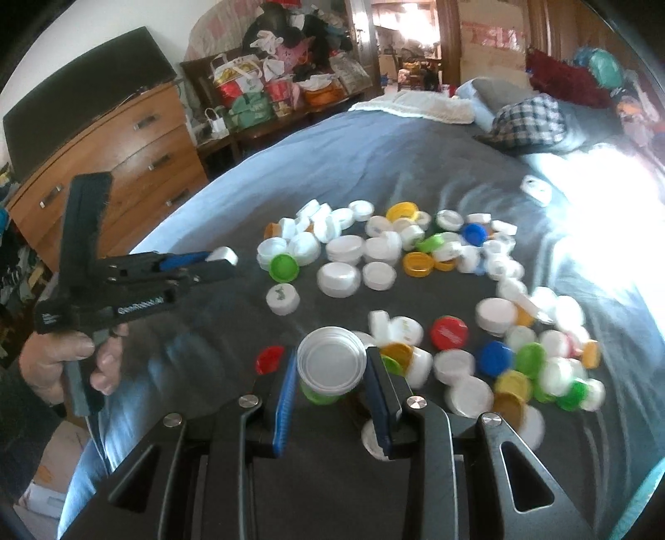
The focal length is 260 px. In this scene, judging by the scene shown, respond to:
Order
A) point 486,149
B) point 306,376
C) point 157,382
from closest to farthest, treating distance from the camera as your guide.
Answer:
point 306,376, point 157,382, point 486,149

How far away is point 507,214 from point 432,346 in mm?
261

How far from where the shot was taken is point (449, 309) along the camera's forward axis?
0.220 metres

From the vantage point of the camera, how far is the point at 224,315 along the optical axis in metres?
0.241

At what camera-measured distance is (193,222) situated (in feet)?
1.209

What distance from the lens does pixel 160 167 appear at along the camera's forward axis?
0.762 meters

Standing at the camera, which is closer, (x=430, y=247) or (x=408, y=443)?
(x=408, y=443)

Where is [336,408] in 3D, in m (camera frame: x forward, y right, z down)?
(0.171, 0.007, 0.088)

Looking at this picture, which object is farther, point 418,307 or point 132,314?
point 418,307

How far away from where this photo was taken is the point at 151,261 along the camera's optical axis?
19.7cm

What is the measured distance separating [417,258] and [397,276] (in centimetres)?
3.0

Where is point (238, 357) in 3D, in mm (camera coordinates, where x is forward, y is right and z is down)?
(209, -78, 61)

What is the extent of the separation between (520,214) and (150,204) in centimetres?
113.7

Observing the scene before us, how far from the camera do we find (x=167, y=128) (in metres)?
0.699

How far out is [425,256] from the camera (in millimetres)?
254

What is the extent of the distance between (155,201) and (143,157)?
0.194 meters

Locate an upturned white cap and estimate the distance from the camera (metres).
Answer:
(331, 364), 0.113 metres

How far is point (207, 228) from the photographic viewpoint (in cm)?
34.7
